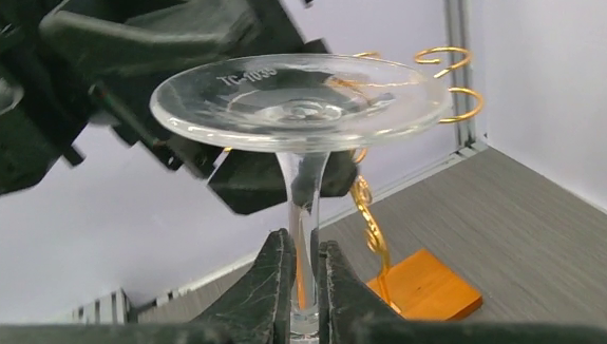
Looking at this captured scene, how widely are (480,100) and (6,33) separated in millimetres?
784

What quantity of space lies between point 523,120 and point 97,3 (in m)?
0.750

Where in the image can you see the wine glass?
(299, 101)

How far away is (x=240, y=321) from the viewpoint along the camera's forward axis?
0.079m

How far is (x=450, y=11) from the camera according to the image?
0.794 meters

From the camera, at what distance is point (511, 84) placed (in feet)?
2.490

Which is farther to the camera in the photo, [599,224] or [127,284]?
[127,284]

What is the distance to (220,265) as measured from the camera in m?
0.861

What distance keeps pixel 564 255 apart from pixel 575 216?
0.087 meters

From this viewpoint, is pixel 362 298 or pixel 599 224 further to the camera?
pixel 599 224

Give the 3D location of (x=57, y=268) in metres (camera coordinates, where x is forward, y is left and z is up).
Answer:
(0.749, 0.404, -0.159)

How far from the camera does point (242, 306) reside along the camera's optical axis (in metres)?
0.087

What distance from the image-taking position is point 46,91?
0.261 m

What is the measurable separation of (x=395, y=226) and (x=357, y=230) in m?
0.064

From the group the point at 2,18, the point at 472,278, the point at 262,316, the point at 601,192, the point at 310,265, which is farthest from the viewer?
the point at 601,192

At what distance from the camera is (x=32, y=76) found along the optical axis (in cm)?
25.5

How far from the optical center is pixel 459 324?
3.4 cm

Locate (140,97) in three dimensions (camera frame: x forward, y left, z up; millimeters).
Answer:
(177, 62, 28)
